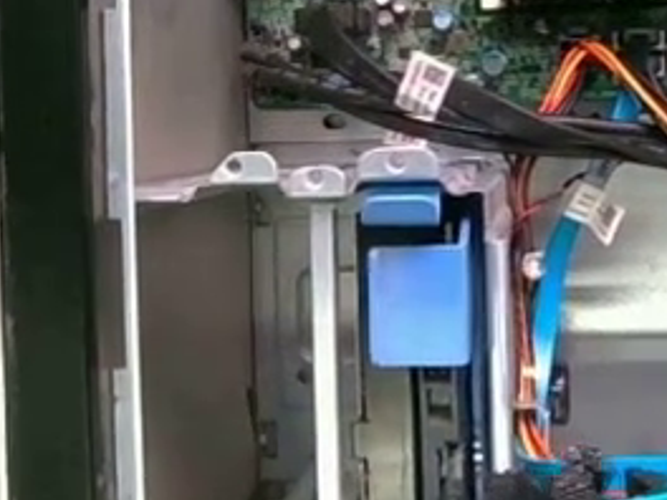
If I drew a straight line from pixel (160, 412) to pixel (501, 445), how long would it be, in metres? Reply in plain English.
I'd say 0.108 meters.
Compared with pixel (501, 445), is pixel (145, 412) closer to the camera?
no
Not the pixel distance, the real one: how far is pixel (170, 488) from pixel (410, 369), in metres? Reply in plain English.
The distance is about 0.105 meters.
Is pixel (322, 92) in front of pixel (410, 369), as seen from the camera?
no
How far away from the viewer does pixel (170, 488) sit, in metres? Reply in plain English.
0.302 meters.
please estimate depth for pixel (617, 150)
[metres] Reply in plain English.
Roughly 0.287 meters from the viewpoint.
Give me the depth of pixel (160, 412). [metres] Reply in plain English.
Around 0.298 meters.
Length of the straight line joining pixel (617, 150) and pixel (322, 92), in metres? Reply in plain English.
Best guess: 0.092 meters.
